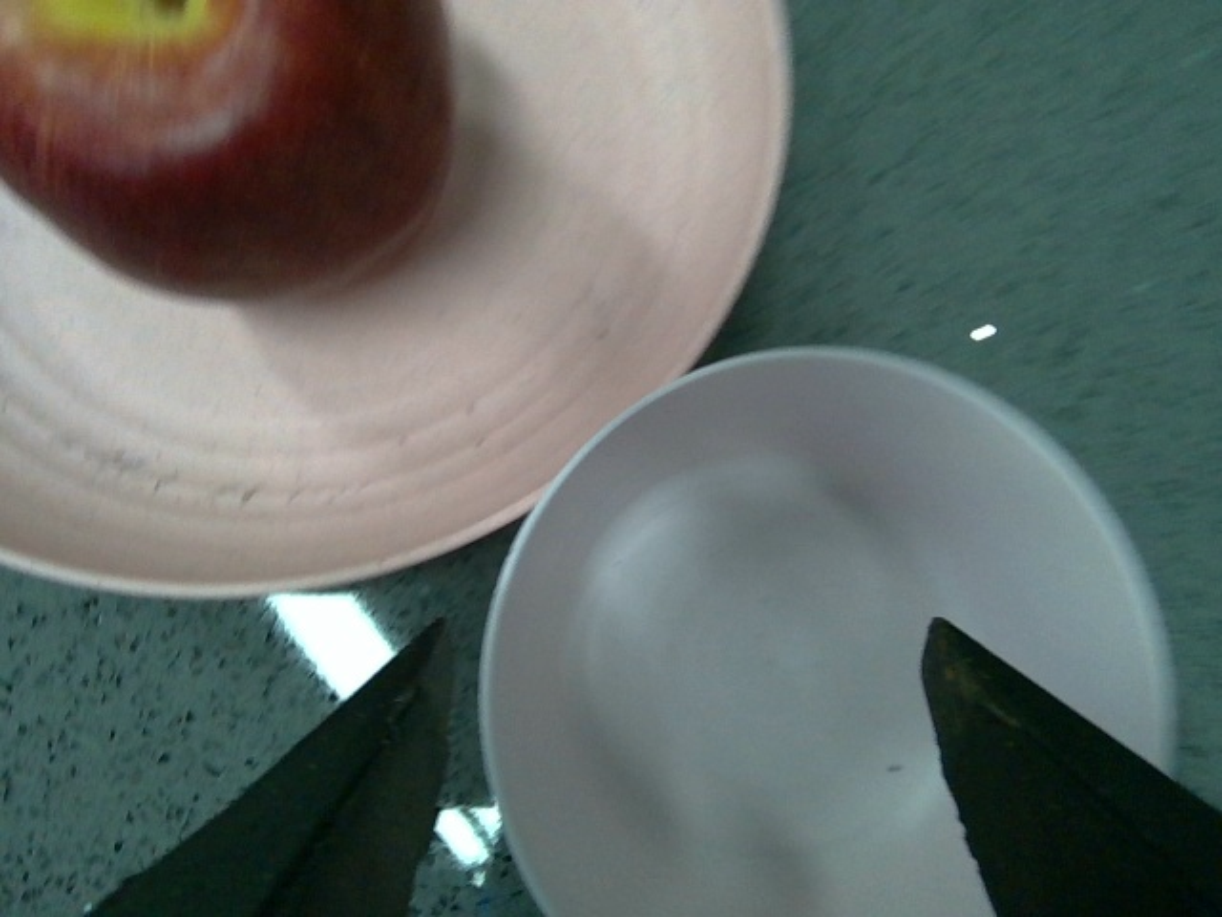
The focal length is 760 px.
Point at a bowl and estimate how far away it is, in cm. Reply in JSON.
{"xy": [575, 499], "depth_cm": 13.2}
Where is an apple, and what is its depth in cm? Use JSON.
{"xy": [228, 132], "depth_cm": 11.3}
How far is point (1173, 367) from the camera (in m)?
0.188
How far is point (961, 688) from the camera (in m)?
0.090
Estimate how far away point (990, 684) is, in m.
0.086
